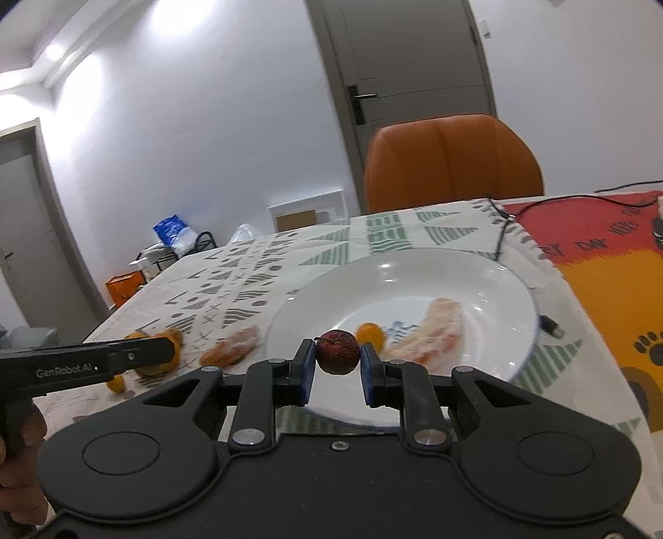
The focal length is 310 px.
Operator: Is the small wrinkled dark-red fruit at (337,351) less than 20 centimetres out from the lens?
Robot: yes
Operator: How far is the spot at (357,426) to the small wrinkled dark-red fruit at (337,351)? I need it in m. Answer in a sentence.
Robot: The estimated distance from the small wrinkled dark-red fruit at (337,351) to the spot at (357,426) is 0.053 metres.
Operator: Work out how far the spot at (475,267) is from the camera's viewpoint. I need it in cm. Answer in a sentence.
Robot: The camera is separated from the spot at (475,267) by 26.0 centimetres.
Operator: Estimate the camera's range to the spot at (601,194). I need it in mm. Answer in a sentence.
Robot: The distance between the lens and the spot at (601,194) is 431 millimetres.
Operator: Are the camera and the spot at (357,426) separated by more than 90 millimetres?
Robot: yes
